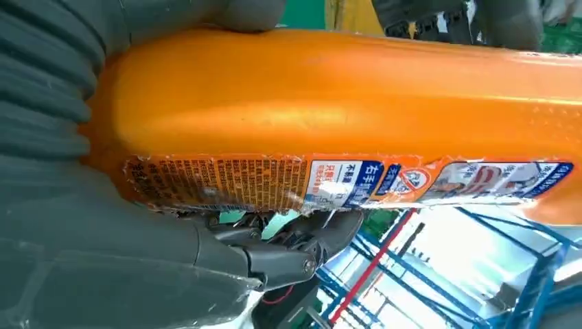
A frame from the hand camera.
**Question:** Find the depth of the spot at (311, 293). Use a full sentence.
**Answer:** From the lens, the spot at (311, 293) is about 1.049 m away.

